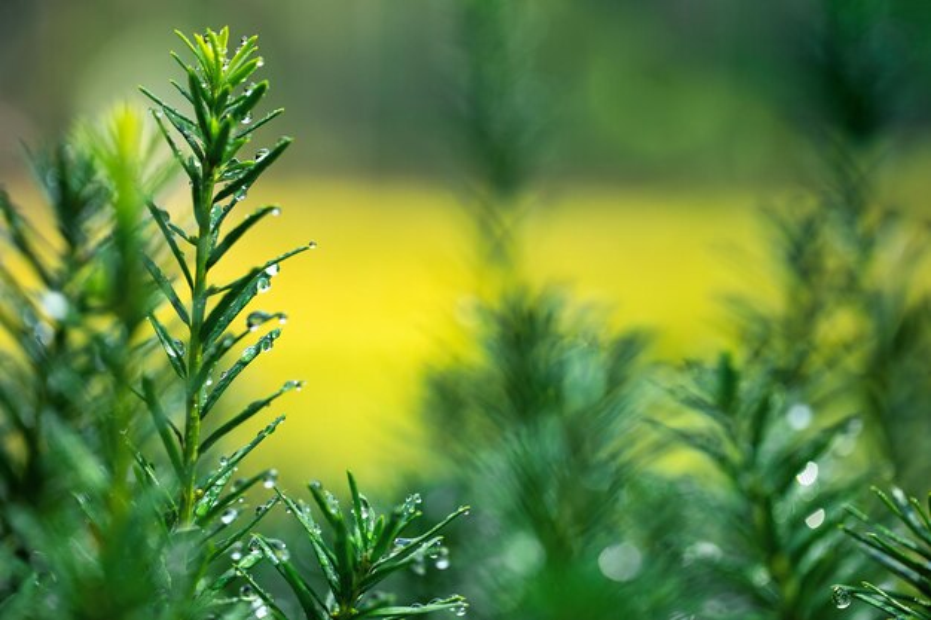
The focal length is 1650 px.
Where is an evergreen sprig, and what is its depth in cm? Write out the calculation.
Pixel: (210, 243)
Edge pixels: (201, 524), (223, 28)
Size in the image = sqrt((223 - 201)^2 + (524 - 28)^2) = 496 px
Actual size: about 10.5 cm
Distance = focal length * actual size / size in the image = 1650 * 10.5 / 496 = 34.9 cm
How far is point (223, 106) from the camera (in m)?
0.35
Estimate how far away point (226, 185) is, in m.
0.35
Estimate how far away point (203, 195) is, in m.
0.35
